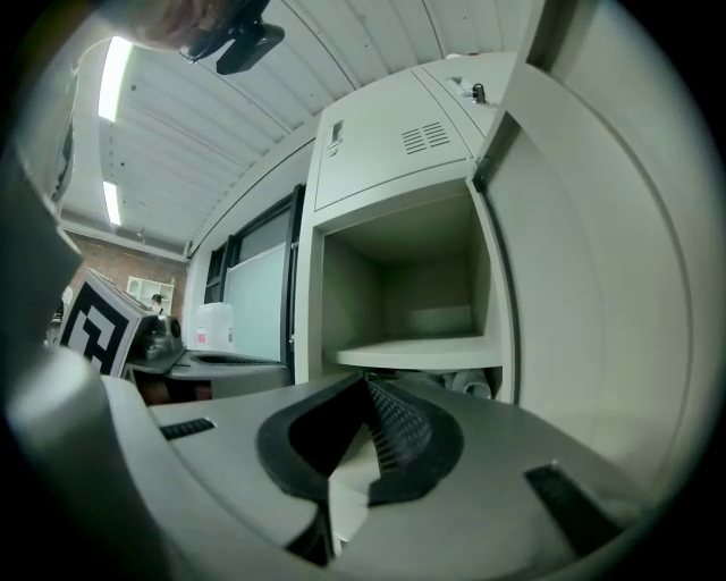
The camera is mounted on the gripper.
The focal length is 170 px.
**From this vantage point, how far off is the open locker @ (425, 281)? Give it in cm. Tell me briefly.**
The camera is 56.1 centimeters from the open locker @ (425, 281).

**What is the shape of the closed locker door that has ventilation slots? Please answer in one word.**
Rectangular

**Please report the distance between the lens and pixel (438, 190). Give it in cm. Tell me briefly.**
Looks like 19.1 centimeters.

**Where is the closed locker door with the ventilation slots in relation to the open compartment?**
The closed locker door is above the open compartment.

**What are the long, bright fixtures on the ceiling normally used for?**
They are normally used to illuminate the room.

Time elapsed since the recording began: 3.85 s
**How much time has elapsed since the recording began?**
3.85 seconds

